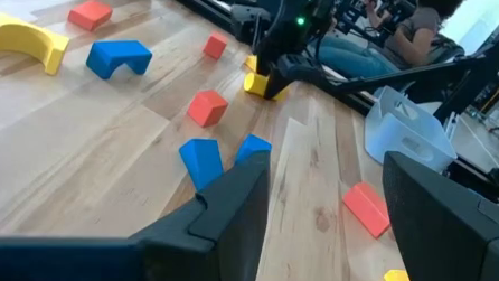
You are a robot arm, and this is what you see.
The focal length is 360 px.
Which side of the yellow arch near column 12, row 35, left or right in the camera view, faces away from the red-orange cube near column 209, row 104? Left.
As the camera sees it, on which side, left or right, is the yellow arch free to be touched without a sideways swipe also catching the red-orange cube near column 209, row 104? Left.
